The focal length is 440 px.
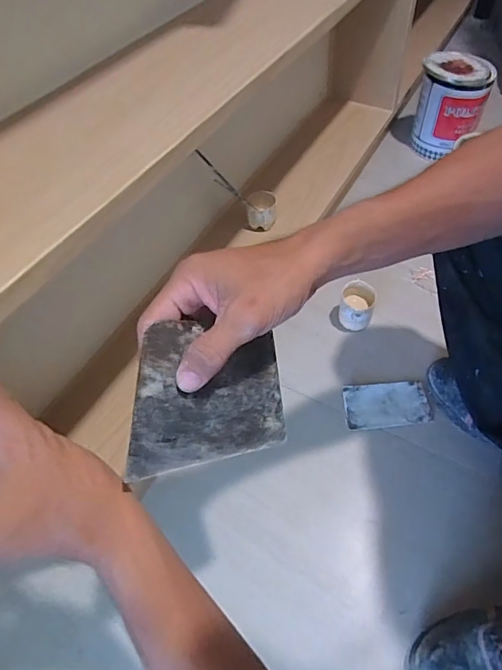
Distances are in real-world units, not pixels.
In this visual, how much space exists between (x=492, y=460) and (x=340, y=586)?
292 millimetres

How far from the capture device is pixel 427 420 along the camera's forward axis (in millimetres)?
689

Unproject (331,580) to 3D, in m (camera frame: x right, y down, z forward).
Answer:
(0.113, 0.321, 0.588)

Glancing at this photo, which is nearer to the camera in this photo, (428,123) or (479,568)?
(479,568)

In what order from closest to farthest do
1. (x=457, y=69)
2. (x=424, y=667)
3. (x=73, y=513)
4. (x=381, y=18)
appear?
1. (x=73, y=513)
2. (x=424, y=667)
3. (x=381, y=18)
4. (x=457, y=69)

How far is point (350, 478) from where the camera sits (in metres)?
0.655

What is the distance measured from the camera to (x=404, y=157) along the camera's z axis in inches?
43.92

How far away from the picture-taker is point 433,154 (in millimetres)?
1082

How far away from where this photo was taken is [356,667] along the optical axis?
0.535 m

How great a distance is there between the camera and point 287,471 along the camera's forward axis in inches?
26.34

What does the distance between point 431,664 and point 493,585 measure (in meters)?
0.137

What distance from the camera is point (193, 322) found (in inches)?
12.06

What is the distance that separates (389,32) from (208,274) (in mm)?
1028

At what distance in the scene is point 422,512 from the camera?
0.617 metres

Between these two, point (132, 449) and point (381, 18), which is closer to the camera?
point (132, 449)

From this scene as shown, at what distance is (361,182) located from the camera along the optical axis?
3.319 ft

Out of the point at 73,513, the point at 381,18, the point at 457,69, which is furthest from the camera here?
the point at 457,69

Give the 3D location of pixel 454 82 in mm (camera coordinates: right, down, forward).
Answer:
(483, -597, 939)

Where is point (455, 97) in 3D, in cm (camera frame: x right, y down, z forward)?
(49.3, -57.0, 95.2)

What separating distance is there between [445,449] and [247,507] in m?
0.315

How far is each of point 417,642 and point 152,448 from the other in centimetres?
45.1

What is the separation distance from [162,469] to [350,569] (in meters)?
0.426

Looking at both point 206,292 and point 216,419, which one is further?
point 216,419
